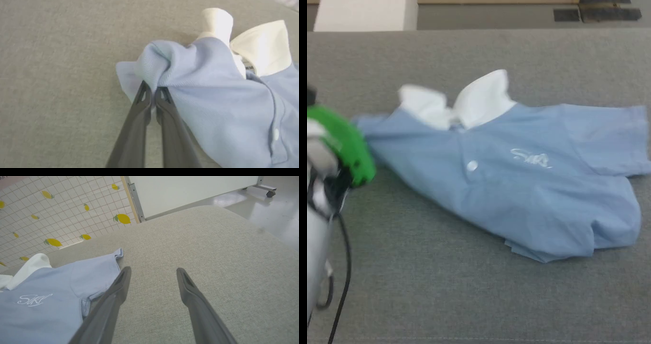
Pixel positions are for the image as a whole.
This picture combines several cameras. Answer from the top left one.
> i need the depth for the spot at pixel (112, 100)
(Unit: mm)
168
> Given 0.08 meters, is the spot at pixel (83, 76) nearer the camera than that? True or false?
false
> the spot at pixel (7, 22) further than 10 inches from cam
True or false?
false
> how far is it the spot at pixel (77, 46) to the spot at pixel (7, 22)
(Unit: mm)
90
